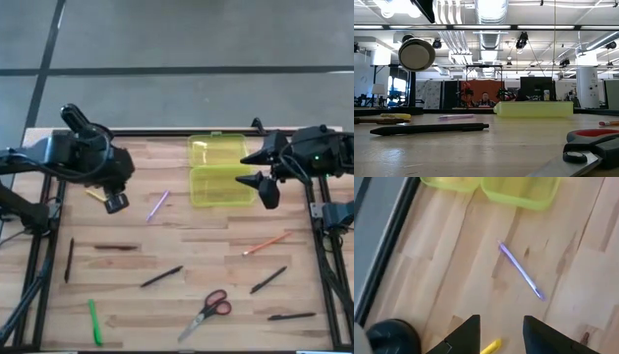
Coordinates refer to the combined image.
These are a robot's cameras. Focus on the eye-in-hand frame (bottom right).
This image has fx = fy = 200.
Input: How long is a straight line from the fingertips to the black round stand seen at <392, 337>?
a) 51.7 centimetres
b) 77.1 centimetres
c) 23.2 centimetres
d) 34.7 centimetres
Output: d
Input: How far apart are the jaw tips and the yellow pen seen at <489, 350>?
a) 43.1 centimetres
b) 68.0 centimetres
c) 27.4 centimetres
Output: c
